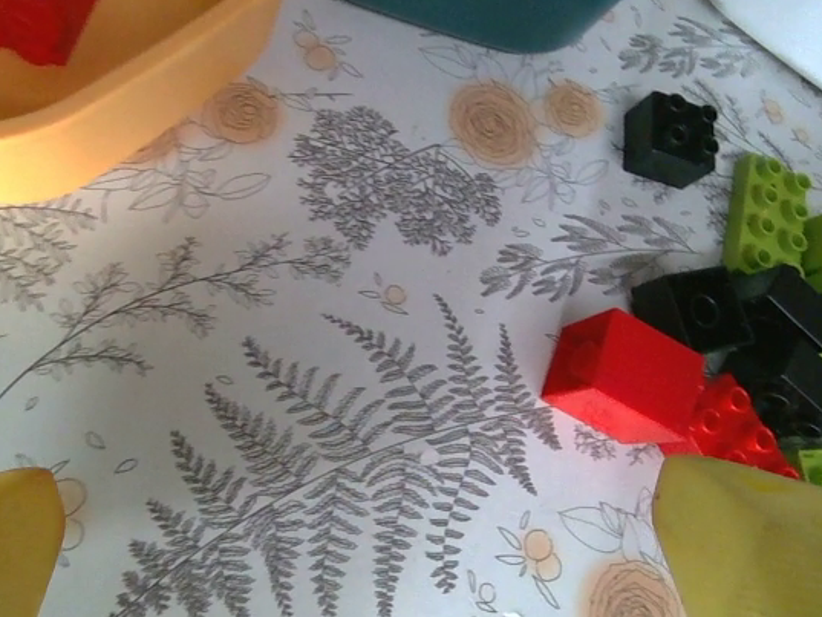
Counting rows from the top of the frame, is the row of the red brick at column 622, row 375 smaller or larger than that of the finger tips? The row number is smaller for the red brick at column 622, row 375.
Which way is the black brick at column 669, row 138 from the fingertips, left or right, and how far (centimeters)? 13.2 centimeters right.
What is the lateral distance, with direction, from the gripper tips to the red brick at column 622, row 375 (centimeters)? Should be 9.0 centimeters right.
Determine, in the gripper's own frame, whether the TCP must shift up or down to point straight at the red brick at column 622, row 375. You'd move down.
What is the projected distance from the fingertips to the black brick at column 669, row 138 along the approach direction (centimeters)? About 17.6 centimeters along the axis.
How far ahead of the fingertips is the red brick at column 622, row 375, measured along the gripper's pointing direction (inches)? It's 3.7 inches.
